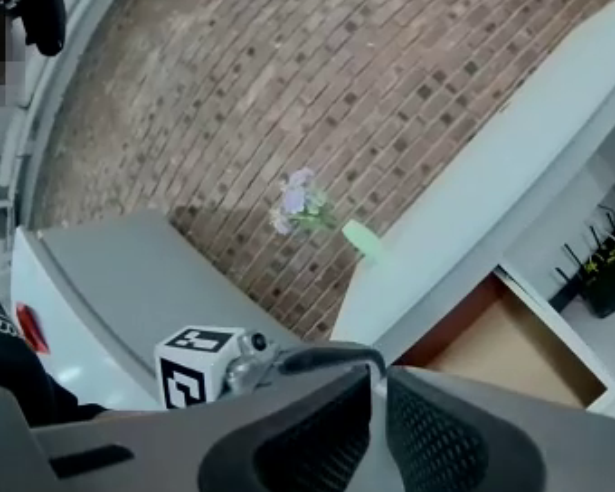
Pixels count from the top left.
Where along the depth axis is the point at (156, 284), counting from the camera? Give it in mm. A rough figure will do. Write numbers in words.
Eight hundred ninety-one millimetres.
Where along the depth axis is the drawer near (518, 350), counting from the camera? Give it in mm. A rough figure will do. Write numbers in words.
Three hundred ninety-eight millimetres.
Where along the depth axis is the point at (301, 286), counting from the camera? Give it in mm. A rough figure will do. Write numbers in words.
One thousand one hundred forty-eight millimetres.
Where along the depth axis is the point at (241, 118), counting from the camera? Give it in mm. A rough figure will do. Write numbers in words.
One thousand thirty-five millimetres.
